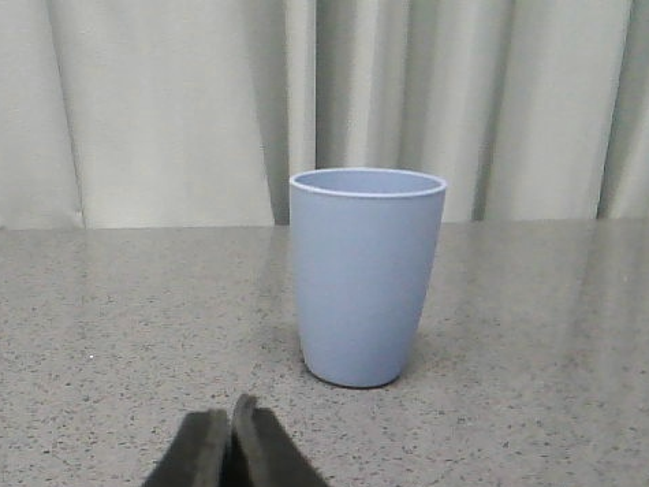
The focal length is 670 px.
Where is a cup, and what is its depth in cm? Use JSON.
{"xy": [365, 225], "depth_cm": 31.1}
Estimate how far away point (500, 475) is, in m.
0.284
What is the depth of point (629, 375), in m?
0.373
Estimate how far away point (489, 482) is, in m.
0.279
